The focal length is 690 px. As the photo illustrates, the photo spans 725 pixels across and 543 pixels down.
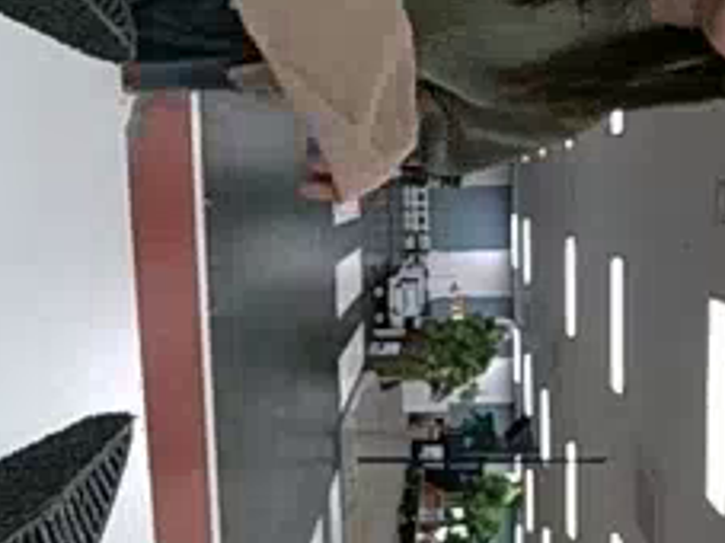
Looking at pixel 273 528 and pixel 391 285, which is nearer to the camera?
pixel 273 528

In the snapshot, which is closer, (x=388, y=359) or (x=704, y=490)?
(x=704, y=490)

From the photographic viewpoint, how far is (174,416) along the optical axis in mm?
3135

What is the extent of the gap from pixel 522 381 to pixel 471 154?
365.37 inches

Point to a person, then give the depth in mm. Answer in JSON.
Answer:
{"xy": [474, 33], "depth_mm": 973}

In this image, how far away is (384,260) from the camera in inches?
374.43

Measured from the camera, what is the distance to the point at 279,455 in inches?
182.68

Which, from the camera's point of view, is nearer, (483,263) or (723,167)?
(723,167)

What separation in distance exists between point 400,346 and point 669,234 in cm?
464.9

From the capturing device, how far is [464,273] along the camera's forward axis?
1024.0cm

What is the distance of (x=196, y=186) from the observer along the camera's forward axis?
336.4cm

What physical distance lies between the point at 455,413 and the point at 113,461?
9.797 metres

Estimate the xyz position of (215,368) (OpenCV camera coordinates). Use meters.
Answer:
(-0.708, 0.470, 3.449)

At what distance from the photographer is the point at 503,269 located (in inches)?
401.13

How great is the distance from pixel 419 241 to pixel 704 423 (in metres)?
6.052

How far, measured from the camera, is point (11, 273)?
18.29 inches

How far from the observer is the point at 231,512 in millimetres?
3697

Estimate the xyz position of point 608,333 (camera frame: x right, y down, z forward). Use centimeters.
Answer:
(261.8, 66.1, 723.4)
